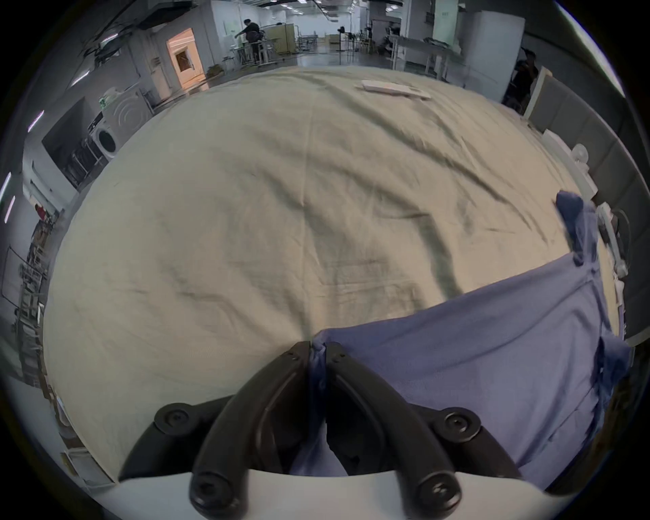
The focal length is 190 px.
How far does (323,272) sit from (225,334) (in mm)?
77

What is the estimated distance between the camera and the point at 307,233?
144 mm

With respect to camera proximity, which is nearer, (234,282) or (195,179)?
(234,282)

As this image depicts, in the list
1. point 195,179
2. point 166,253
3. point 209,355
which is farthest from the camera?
point 195,179

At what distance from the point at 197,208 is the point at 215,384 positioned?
140mm

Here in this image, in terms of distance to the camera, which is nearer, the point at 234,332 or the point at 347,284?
the point at 234,332

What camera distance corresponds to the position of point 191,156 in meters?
0.173

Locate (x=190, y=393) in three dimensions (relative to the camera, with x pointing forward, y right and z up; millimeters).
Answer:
(80, -83, -82)

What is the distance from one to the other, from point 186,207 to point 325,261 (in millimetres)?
136

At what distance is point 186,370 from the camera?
0.283 feet

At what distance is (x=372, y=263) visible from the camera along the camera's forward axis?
0.459 ft

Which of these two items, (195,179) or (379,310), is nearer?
(379,310)

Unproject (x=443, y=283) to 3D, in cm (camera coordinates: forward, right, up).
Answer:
(16.1, 11.3, -2.2)

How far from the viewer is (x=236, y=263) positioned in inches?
4.95

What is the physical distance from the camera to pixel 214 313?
4.20 inches

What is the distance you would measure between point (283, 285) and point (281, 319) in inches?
0.90

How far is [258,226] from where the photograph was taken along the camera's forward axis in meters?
0.143

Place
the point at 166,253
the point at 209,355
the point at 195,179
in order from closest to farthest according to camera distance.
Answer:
the point at 209,355
the point at 166,253
the point at 195,179

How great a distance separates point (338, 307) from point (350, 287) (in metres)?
0.017

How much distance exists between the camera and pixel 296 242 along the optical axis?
0.140 metres

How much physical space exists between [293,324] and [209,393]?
0.231ft

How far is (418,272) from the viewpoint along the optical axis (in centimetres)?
15.9

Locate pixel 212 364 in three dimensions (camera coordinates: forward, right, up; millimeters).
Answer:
(92, -68, -62)
